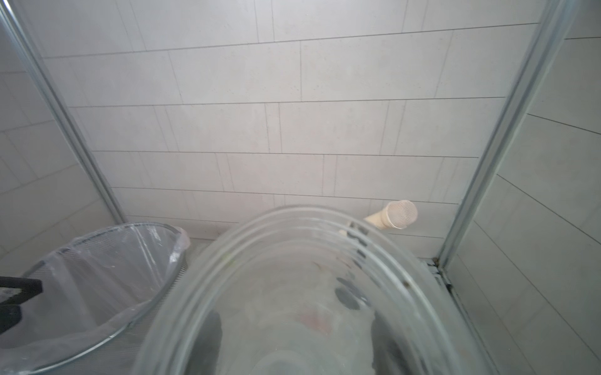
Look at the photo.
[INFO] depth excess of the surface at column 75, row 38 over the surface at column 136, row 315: 25.8 centimetres.
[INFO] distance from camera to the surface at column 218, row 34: 49.1 centimetres.
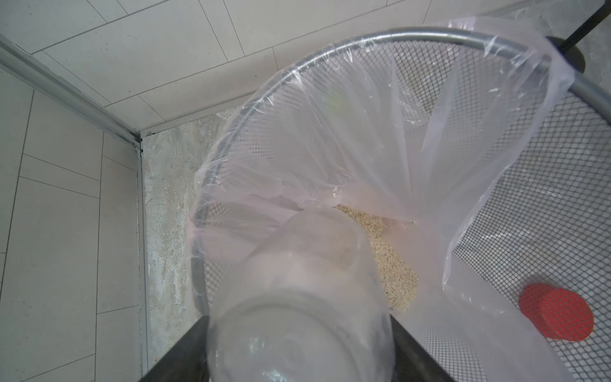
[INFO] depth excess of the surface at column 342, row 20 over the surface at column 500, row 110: 28.2 centimetres.
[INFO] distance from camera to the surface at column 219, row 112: 50.3 centimetres.
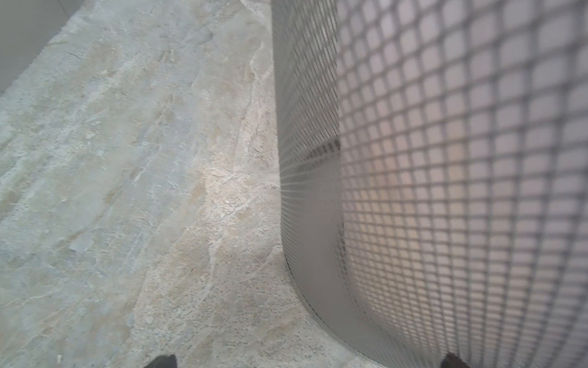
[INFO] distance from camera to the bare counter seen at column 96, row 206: 24.3 centimetres.
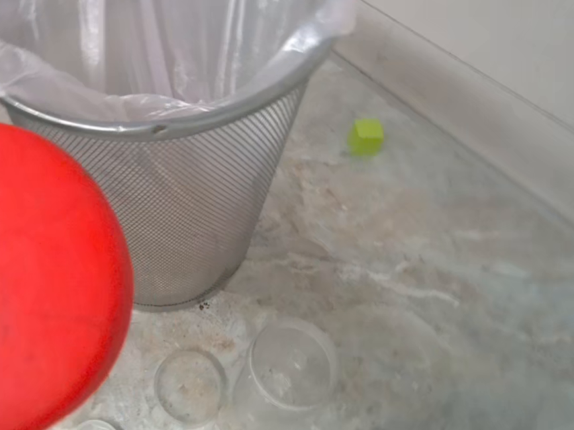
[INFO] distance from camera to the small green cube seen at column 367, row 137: 61.7 centimetres.
